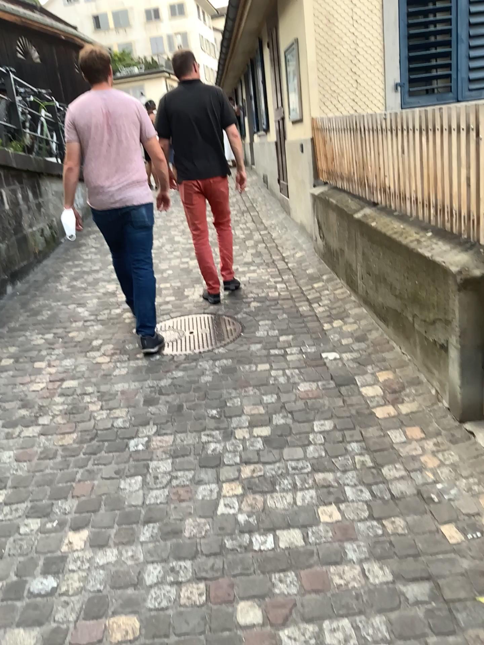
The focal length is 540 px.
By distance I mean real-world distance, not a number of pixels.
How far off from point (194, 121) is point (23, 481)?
266 centimetres

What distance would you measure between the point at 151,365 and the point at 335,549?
1807 millimetres

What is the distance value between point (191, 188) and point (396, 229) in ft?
5.46

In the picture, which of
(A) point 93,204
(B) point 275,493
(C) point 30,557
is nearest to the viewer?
(C) point 30,557

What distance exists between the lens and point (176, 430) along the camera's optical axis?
263 cm

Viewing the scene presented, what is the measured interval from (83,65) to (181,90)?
859 millimetres

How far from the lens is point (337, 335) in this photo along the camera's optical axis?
3494 mm

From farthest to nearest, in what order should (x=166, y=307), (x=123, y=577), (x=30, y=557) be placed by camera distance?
(x=166, y=307) → (x=30, y=557) → (x=123, y=577)

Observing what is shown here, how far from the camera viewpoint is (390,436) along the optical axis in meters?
2.44

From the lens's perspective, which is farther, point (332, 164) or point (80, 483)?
point (332, 164)

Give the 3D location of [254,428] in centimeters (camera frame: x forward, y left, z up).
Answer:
(260, -6, -52)

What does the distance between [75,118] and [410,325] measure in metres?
2.30

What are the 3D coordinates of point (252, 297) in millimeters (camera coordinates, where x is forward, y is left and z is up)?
(4312, -73, 187)

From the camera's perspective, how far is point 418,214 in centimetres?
277

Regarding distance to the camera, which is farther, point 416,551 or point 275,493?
point 275,493

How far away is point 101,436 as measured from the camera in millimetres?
2646

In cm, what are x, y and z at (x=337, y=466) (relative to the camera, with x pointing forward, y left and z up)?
(228, -40, -62)

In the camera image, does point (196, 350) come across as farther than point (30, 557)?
Yes

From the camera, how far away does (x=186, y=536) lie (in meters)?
1.98

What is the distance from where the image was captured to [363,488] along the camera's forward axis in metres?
2.14

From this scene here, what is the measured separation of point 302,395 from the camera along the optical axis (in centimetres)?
285

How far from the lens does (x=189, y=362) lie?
334 cm

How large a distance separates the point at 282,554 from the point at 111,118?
2588 mm
